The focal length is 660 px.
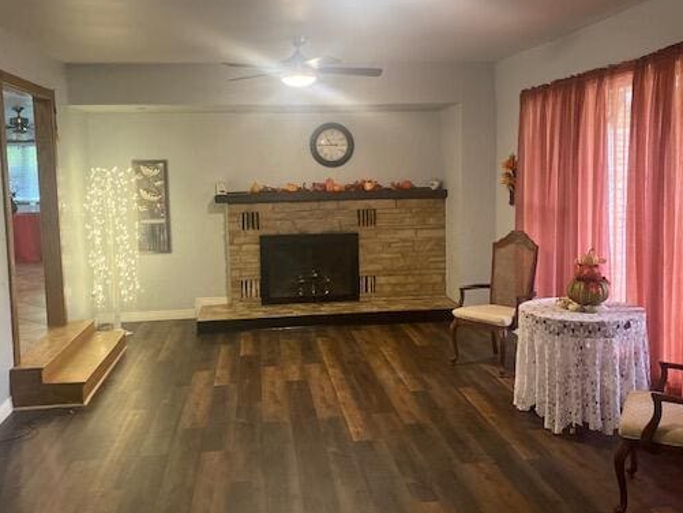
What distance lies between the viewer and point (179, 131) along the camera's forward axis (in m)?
7.00

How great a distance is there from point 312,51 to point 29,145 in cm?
720

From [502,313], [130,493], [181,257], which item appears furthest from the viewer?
[181,257]

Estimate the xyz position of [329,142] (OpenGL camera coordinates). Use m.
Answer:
(-0.13, 1.25, -7.21)

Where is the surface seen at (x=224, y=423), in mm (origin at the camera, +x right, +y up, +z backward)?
(-736, -1047, -4194)

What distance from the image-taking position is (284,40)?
496 centimetres

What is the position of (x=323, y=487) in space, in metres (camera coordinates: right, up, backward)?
(-0.09, -1.15, -3.33)

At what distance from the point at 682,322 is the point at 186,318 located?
5.06 meters

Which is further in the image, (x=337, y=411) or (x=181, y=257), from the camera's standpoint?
(x=181, y=257)

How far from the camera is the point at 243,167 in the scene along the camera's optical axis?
23.4 feet

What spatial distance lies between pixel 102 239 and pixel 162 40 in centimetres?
251

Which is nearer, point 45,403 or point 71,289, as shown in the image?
point 45,403

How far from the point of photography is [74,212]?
6.21m

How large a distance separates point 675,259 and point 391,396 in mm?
2019

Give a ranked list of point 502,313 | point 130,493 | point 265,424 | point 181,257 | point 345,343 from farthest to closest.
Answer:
point 181,257 → point 345,343 → point 502,313 → point 265,424 → point 130,493

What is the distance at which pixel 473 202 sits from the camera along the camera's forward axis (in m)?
6.70

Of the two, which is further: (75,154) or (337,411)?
(75,154)

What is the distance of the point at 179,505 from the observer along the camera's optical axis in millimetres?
3175

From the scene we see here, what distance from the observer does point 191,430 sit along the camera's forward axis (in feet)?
13.5

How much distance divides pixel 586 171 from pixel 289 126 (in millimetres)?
3476

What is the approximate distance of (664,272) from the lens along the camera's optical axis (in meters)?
3.81

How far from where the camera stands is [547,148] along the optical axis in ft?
17.1

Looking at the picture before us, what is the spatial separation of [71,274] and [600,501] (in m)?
4.77
